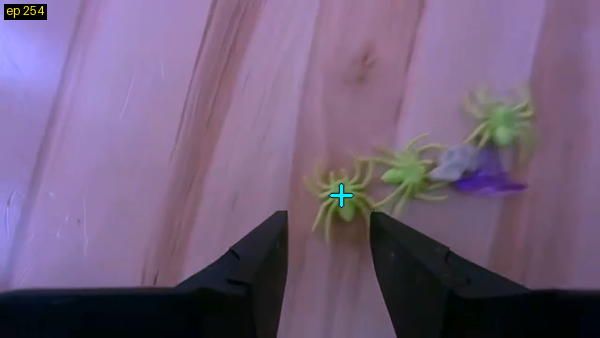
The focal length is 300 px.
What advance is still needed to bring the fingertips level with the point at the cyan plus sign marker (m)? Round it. 0.01
